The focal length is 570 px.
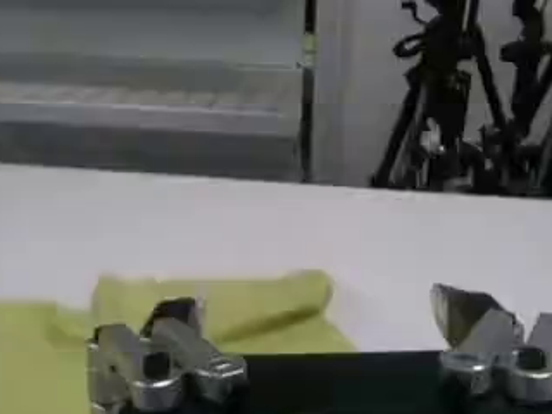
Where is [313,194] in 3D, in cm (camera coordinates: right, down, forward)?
(3.4, -1.2, 52.1)

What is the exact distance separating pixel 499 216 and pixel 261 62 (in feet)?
3.158

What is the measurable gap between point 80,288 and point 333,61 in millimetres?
1086

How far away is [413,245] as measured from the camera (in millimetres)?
434

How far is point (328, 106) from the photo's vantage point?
56.01 inches

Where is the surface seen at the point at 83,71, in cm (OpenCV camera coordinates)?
(-42.6, -30.2, 128.4)

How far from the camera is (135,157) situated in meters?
1.437

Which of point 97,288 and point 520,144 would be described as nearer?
point 97,288

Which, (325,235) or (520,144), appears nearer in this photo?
(325,235)

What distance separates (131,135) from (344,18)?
1.942 ft

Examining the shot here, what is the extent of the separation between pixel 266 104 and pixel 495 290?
767 mm

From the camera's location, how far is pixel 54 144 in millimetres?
1459

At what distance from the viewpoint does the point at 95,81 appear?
1212 millimetres

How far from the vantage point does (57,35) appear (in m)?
1.391

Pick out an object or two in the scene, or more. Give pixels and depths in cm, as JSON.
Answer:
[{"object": "collar", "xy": [218, 307], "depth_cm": 35.8}]

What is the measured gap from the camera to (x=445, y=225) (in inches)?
18.31

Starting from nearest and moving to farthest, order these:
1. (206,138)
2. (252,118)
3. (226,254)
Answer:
(226,254) < (252,118) < (206,138)

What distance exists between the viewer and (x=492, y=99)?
1081 mm
